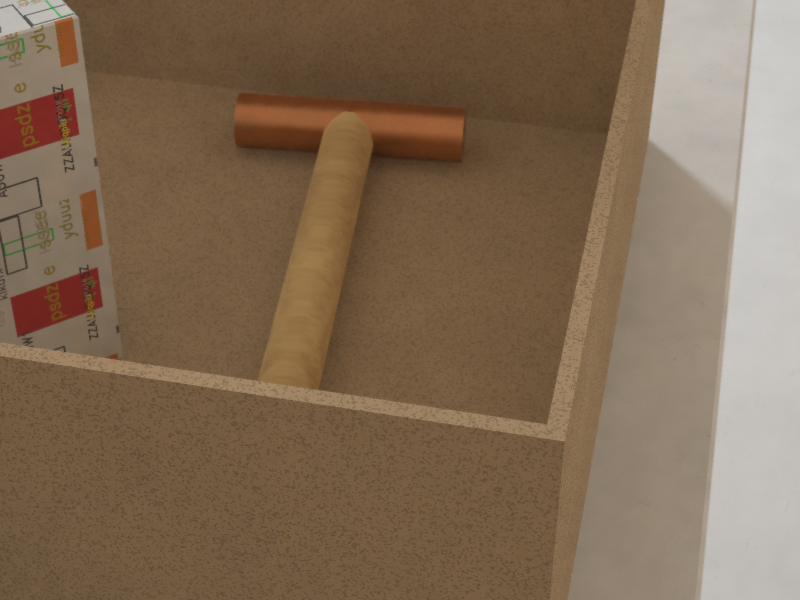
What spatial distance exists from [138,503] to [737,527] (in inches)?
43.93

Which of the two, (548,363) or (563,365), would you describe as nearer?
(563,365)

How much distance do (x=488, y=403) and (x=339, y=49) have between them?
0.237 metres

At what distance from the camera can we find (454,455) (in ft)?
1.427

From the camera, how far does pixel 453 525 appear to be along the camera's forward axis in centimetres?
45.2

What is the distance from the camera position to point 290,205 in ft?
2.571

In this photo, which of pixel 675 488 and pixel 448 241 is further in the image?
pixel 448 241

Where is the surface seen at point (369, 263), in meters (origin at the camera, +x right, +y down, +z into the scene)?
(-0.014, -0.016, 0.750)

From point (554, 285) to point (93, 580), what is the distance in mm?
301

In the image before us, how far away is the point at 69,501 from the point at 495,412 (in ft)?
0.779

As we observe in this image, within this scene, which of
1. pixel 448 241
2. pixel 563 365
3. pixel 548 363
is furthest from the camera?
pixel 448 241

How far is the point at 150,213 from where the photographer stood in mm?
778

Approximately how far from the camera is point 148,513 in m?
0.475

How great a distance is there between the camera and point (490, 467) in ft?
1.427

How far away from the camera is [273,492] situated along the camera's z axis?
18.05 inches

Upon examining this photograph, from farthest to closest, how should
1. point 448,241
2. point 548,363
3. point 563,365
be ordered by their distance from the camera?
point 448,241, point 548,363, point 563,365

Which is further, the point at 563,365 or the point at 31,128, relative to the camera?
the point at 31,128

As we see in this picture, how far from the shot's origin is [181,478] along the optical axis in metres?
0.463

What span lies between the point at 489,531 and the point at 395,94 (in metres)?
0.427

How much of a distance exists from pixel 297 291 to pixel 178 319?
0.195 feet

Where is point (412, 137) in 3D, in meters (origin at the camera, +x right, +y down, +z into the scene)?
(0.006, -0.077, 0.796)

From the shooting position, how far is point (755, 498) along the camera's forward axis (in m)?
1.540

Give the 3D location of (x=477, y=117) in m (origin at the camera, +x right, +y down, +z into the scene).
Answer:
(0.039, -0.092, 0.841)
